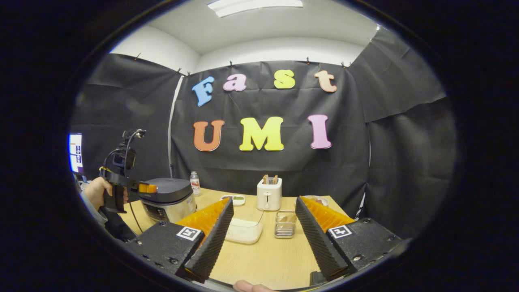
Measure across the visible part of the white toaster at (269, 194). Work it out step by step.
True span ≈ 13.0 cm
Endpoints: (256, 194), (281, 194)
Apparent span = 281 - 256 = 25 px
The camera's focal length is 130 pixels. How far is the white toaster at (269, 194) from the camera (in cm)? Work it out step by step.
Distance from the camera = focal length · true span / apparent span = 130 · 13.0 / 25 = 67.6 cm
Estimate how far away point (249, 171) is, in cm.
103.6
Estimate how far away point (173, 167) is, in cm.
110.3
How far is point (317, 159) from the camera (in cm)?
95.1
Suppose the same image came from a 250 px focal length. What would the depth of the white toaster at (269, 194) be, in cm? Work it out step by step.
Distance from the camera = focal length · true span / apparent span = 250 · 13.0 / 25 = 130.0 cm
